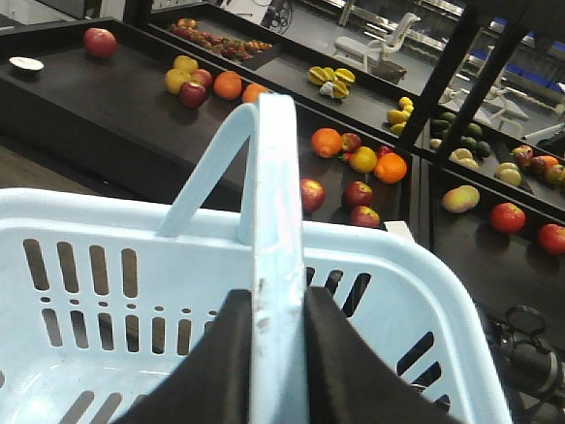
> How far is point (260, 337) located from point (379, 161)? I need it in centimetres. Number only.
137
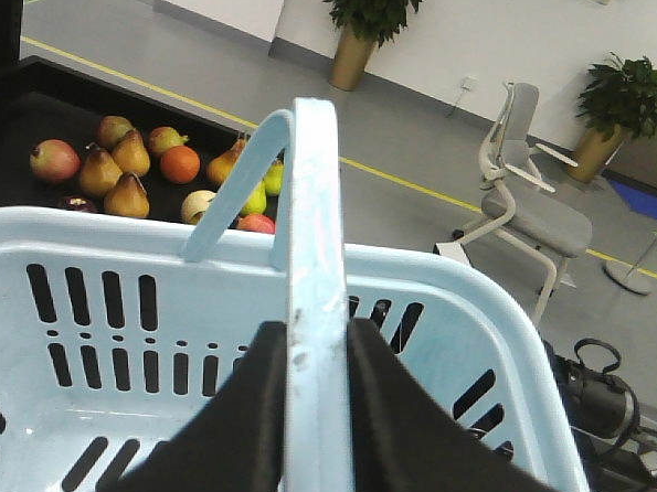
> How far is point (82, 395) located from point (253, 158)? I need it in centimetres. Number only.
21
